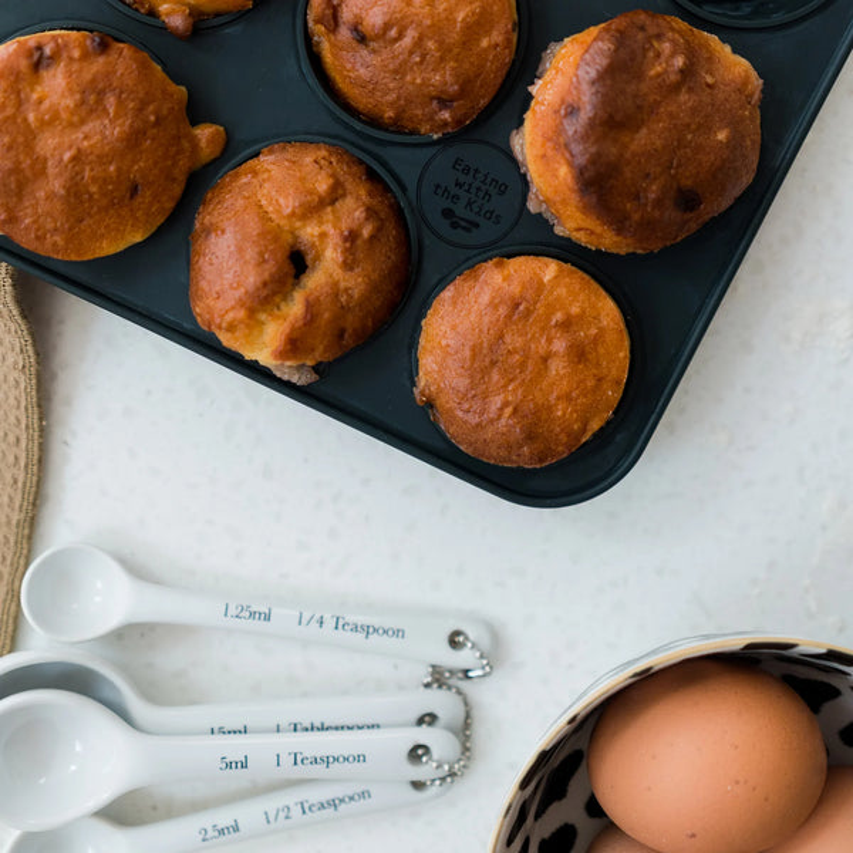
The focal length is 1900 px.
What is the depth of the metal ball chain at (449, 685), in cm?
57.8
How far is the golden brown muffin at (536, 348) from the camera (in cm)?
53.5
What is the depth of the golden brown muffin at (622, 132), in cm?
51.5
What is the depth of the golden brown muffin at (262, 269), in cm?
53.1
